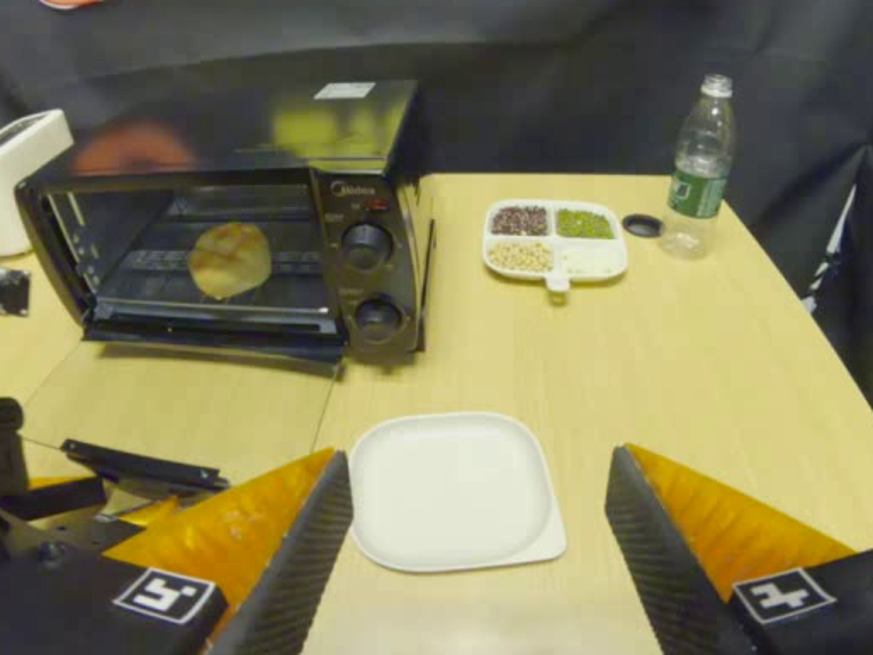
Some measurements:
Input: For the white divided dish seen at [581, 257], is its width over 10 cm?
Output: yes
Input: Work out how far the white divided dish seen at [581, 257] is from the camera's viewpoint. Answer in a sentence.
Output: It's 55.8 cm away.
